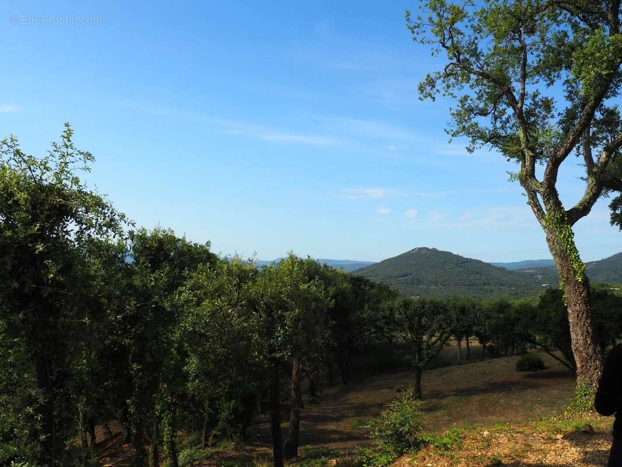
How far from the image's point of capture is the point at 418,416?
11492mm

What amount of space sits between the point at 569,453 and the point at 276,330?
33.7ft

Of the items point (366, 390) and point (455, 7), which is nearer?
point (455, 7)

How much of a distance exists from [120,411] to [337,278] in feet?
113

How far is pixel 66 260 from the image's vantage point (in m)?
7.64

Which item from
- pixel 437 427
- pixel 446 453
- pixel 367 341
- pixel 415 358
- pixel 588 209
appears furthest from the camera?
pixel 367 341

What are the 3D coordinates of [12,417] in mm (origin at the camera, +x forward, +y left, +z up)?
(7246, 5657, -3490)

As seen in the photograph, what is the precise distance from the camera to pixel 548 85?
1714 centimetres

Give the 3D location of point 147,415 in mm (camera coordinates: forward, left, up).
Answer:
(10453, 4476, -4986)

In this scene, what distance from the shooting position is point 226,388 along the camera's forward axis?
15453 mm

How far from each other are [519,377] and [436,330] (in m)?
10.1

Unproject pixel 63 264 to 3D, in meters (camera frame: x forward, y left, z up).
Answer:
(7.58, 4.90, -0.62)

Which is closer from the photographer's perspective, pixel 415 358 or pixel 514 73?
pixel 514 73

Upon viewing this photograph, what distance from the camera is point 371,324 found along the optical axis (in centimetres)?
4244

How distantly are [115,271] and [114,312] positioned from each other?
41.3 inches

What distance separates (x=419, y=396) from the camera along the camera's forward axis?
3603 cm

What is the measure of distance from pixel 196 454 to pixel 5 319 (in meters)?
18.2

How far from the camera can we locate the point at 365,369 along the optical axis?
5416cm

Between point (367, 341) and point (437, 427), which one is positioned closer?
point (437, 427)

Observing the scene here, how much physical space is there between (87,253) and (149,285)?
2.47 m

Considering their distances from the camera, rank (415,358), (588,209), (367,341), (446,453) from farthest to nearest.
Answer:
1. (367,341)
2. (415,358)
3. (588,209)
4. (446,453)

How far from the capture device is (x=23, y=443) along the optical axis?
7.27m

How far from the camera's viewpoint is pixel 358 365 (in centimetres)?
5491
